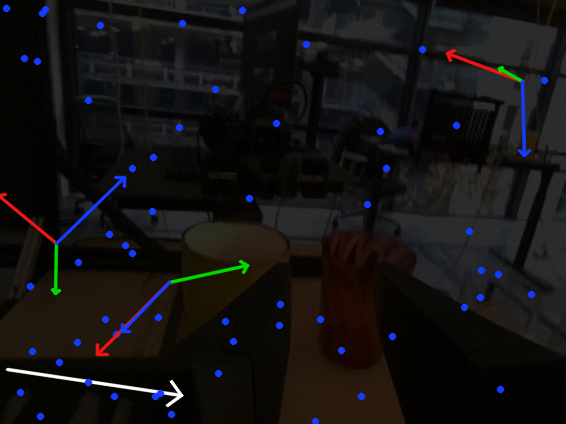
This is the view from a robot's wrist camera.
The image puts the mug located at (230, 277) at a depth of 1.0 feet.
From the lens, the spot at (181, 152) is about 5.4 feet away.
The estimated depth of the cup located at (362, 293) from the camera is 1.1 feet.
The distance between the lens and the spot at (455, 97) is 8.2 feet.
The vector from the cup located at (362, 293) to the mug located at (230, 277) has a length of 0.4 feet.
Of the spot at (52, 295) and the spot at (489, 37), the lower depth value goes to the spot at (52, 295).
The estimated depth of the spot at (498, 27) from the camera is 14.2 feet.
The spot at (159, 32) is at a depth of 12.6 feet.
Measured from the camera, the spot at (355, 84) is 14.4 feet away.
